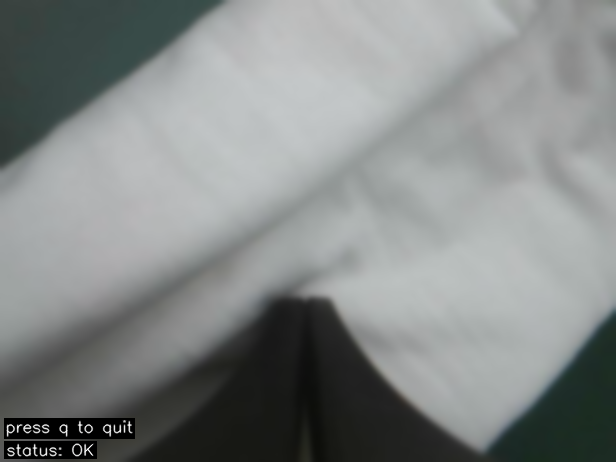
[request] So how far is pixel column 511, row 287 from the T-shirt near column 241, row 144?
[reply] Around 3.6 inches.
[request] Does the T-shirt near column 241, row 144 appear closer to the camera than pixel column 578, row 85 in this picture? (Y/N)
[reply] Y.
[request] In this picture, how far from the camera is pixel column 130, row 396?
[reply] Around 4.2 inches.
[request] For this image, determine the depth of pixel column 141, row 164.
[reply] Around 4.1 inches.
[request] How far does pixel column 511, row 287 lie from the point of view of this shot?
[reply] Around 5.6 inches.
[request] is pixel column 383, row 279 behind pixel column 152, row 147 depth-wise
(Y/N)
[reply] Y.
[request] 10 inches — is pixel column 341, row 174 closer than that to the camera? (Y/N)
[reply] Y.
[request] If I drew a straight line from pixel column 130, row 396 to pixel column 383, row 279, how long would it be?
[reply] Around 2.7 inches.
